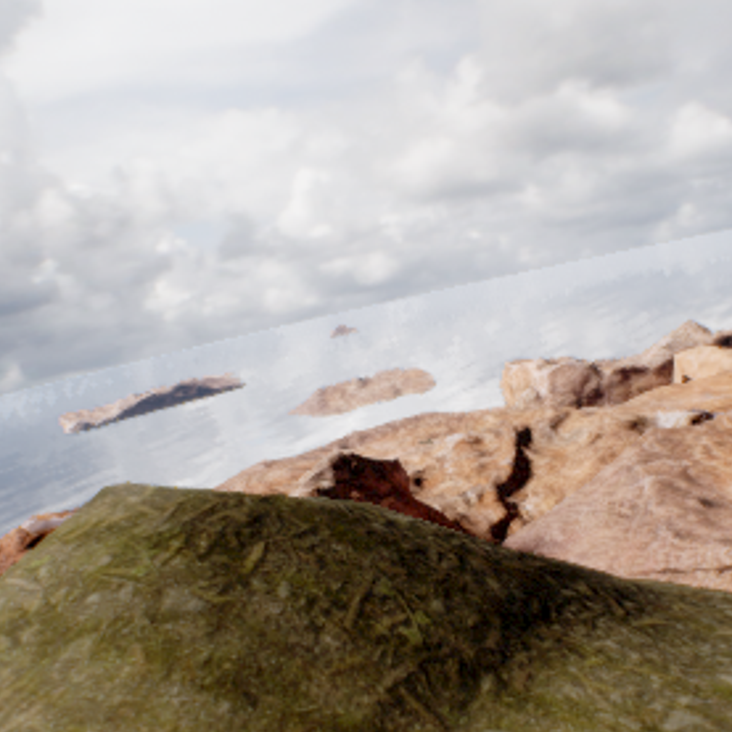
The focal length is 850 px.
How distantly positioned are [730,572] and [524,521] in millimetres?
21855

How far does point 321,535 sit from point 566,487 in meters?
38.4

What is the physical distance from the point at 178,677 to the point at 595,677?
9047 millimetres

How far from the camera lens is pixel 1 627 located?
62.9 feet

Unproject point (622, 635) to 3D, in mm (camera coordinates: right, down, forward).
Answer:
(6635, 7054, 20619)

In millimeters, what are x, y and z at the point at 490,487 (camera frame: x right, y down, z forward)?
(8673, 8762, 57196)

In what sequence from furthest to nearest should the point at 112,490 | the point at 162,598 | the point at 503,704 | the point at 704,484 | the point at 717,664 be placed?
the point at 704,484 → the point at 112,490 → the point at 717,664 → the point at 162,598 → the point at 503,704

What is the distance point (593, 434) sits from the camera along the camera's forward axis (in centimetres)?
6064

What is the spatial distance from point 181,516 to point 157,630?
430 cm

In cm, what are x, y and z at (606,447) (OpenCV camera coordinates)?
(1695, 610, 5781)

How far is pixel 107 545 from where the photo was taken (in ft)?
68.0

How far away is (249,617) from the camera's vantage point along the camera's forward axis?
1802cm

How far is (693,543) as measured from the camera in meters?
35.9

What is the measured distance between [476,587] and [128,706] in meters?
9.16

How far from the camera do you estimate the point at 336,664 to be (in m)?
17.0

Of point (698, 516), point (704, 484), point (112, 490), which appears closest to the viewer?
point (112, 490)

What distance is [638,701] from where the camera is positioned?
17.1 metres

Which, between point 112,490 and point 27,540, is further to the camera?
point 27,540

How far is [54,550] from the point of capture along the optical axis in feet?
69.3

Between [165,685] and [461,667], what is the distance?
20.3 feet

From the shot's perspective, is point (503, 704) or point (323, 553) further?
point (323, 553)

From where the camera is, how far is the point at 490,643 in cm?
1884
